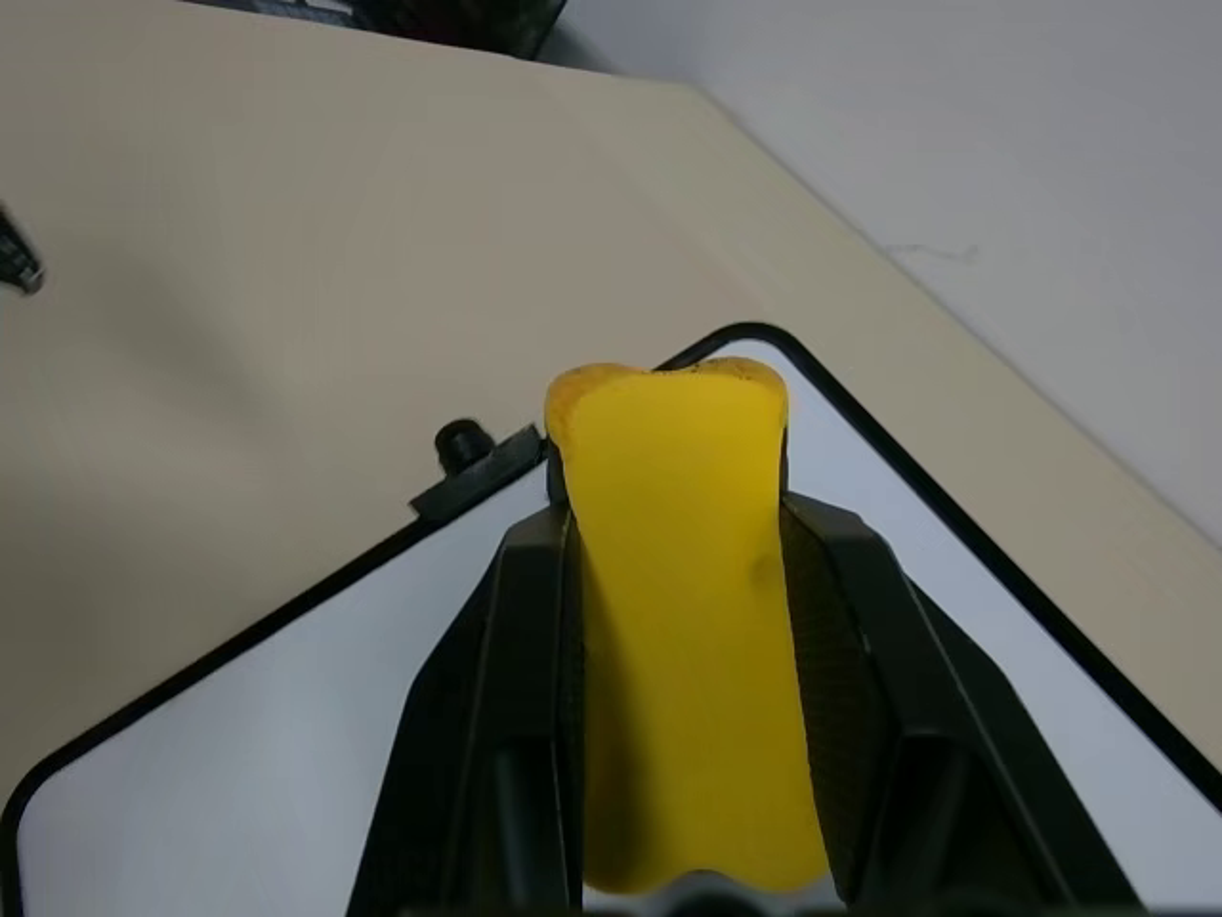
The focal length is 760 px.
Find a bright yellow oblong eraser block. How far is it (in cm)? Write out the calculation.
Pixel: (686, 614)
Edge pixels: (665, 372), (707, 869)
Size in pixels = √((707 − 665)² + (869 − 372)²) = 499 px
True size ≈ 6.2 cm
Distance = focal length × true size / size in pixels = 760 × 6.2 / 499 = 9.4 cm
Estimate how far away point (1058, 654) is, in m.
0.118
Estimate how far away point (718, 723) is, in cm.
9.0
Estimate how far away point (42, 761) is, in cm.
15.6
